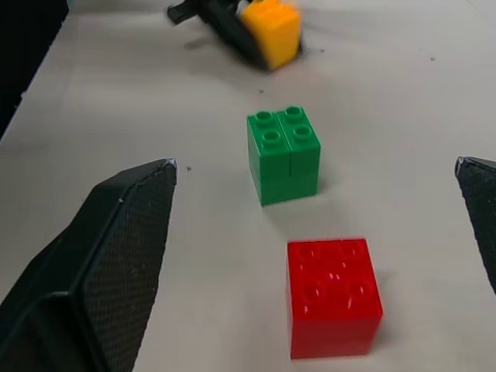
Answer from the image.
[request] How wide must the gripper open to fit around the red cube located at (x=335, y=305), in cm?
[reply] Approx. 3.2 cm.
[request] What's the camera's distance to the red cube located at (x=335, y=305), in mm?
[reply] Approx. 138 mm.
